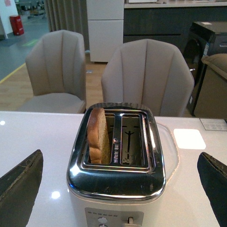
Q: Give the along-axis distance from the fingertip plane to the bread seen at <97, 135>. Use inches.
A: Around 6.7in to go.
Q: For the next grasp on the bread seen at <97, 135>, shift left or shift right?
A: Left, no doubt.
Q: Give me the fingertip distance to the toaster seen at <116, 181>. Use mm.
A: 183mm, roughly.
